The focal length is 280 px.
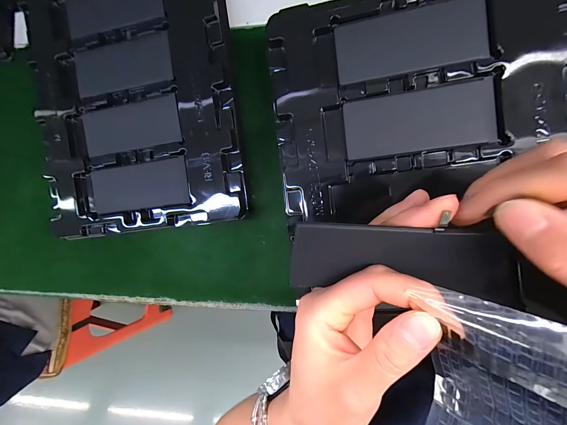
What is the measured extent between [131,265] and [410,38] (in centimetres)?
36.3

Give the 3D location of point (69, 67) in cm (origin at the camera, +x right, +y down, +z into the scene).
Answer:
(-22.6, -15.4, 29.9)

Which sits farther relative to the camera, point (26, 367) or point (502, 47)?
point (26, 367)

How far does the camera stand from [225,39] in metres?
0.278

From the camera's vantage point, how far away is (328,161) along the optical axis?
0.767 feet

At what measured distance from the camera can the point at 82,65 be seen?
0.974 ft

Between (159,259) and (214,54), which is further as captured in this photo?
(159,259)

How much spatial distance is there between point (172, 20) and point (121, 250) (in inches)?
10.07

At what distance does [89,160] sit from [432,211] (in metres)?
0.331

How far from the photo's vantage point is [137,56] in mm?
284

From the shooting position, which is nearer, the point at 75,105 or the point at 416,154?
the point at 416,154

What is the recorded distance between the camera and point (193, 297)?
0.319 meters

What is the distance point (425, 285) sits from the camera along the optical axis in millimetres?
131

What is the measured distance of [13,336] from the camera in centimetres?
57.5

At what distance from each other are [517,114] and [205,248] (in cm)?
29.3

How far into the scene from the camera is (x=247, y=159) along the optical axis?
304 millimetres

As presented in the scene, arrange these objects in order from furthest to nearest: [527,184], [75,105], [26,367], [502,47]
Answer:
[26,367], [75,105], [502,47], [527,184]

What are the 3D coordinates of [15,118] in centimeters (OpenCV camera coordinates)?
(-34.2, -12.0, 36.1)

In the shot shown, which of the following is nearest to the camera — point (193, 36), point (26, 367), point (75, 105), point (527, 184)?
point (527, 184)

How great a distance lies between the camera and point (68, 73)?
0.299 metres

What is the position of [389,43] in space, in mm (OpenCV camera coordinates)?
(84, -135, 226)

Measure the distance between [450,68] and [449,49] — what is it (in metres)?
0.015

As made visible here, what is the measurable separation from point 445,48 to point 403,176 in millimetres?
101
